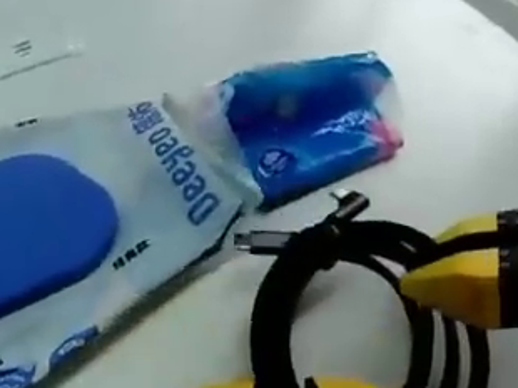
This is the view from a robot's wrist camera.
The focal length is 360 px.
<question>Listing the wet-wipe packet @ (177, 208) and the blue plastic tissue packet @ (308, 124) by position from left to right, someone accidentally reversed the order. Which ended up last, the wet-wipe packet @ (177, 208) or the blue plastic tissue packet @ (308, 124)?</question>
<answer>the wet-wipe packet</answer>
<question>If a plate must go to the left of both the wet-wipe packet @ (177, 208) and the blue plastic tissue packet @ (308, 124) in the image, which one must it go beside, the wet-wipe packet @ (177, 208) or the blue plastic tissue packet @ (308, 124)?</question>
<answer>the wet-wipe packet</answer>
